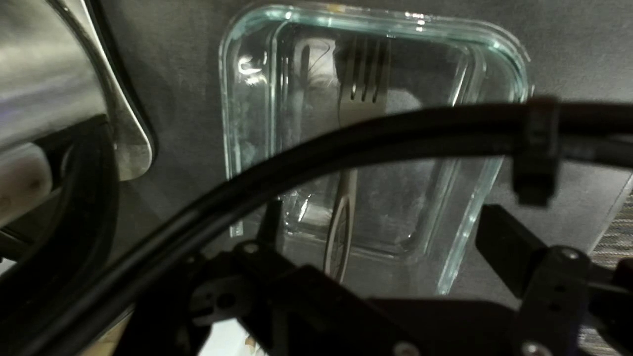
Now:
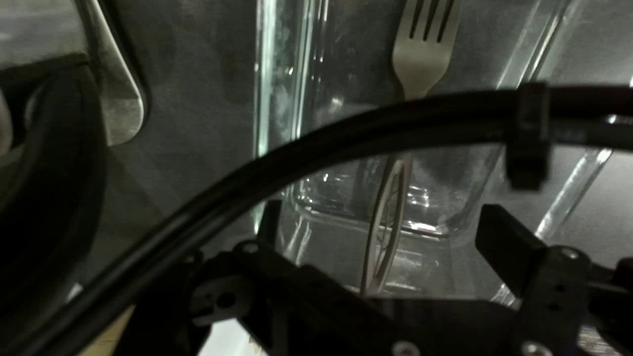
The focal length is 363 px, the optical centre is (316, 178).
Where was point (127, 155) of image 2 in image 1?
[141, 186]
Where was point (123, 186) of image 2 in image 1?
[138, 211]
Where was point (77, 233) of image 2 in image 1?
[94, 258]
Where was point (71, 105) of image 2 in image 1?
[93, 159]
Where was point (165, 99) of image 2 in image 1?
[169, 142]
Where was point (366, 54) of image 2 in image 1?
[321, 109]
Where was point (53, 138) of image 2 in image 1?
[79, 187]
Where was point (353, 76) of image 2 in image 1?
[313, 126]
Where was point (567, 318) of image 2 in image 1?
on the gripper
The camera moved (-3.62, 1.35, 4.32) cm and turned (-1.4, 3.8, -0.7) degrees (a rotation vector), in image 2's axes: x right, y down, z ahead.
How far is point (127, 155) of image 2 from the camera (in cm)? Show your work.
In image 1: (141, 186)
Lens distortion: small
With the camera's turn undone = (141, 186) rotated by (1.4, -3.8, 0.7) degrees = (110, 175)
Parallax in y = 175 - 155 = 20 px
Pixels from centre = 175 - 178 = -3 px
Depth = (focal length * move down - pixels from centre * move ahead) / parallax = (363 * 1.35 - (-3) * 4.32) / 20 = (490.05 - (-12.96)) / 20 = 503.01 / 20 = 25.2 cm
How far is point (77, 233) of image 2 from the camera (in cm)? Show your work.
In image 1: (94, 258)
Lens distortion: small
With the camera's turn undone = (94, 258) rotated by (1.4, -3.8, 0.7) degrees = (60, 249)
Parallax in x = 60 - 77 = -17 px
Pixels from centre = 60 - 316 = -256 px
Depth = (focal length * move right - pixels from centre * move ahead) / parallax = (363 * (-3.62) - (-256) * 4.32) / (-17) = (-1314.06 - (-1105.92)) / (-17) = -208.14 / (-17) = 12.2 cm
